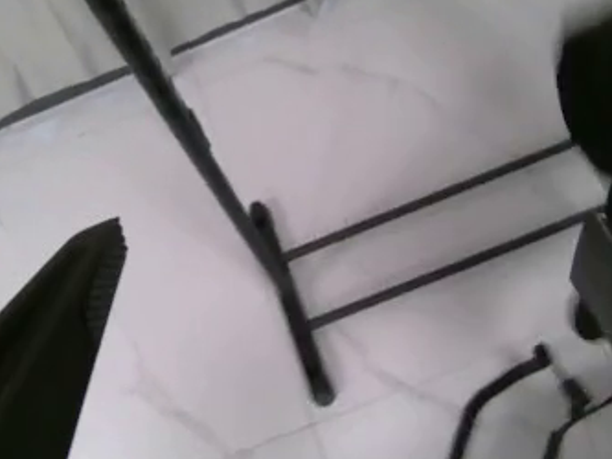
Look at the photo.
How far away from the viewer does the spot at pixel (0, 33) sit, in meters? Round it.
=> The depth is 1.27 meters.
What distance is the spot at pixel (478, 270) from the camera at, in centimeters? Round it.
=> Depth: 106 centimeters.
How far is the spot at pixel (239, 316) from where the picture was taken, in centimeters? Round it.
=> It's roughly 111 centimeters from the lens.
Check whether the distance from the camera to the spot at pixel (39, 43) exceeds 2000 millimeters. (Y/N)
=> N
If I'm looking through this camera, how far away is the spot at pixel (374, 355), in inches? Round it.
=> The depth is 41 inches.
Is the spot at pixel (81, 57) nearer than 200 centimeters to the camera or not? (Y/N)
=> Y
